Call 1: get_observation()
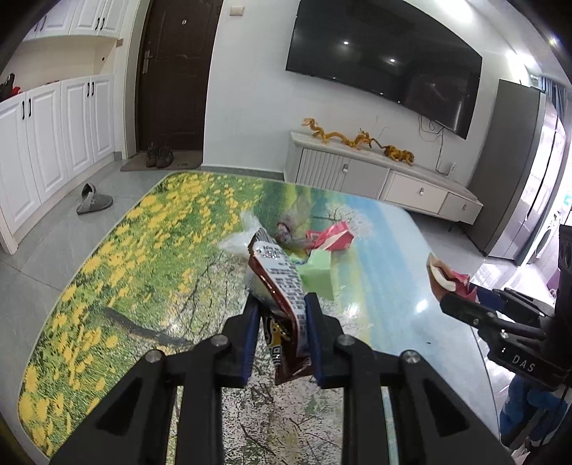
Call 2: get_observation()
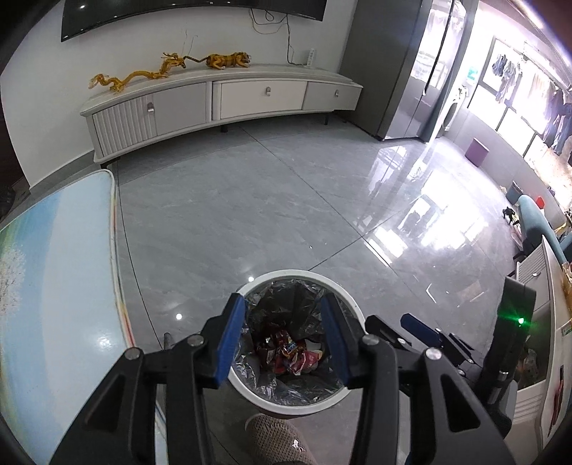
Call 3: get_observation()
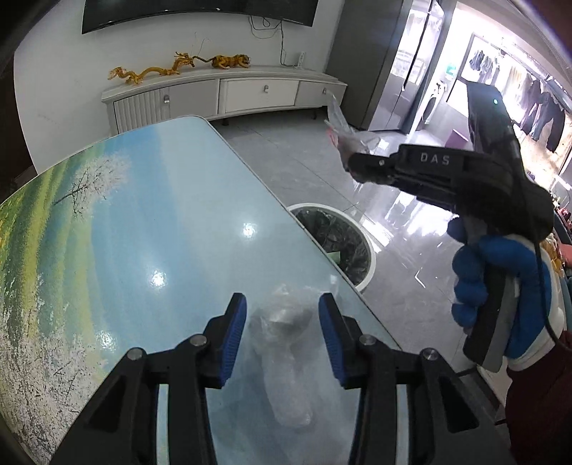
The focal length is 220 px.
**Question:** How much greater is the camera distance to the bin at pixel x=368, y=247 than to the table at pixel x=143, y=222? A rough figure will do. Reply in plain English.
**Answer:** The bin at pixel x=368, y=247 sits 301 mm further back.

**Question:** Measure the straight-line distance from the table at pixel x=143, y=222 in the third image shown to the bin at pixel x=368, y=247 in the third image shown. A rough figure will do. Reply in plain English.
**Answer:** Best guess: 440 mm.

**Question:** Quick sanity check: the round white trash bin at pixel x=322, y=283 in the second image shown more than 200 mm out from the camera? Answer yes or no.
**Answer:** Yes

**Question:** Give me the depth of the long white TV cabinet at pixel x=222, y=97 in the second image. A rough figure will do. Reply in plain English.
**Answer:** Estimated at 895 mm.

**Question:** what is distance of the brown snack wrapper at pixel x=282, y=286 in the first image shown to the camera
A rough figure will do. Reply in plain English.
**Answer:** Looks like 103 mm.

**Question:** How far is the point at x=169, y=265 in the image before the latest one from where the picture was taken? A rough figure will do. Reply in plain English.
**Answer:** That's 628 mm.

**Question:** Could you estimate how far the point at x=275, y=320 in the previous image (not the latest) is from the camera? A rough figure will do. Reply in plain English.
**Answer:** About 415 mm from the camera.

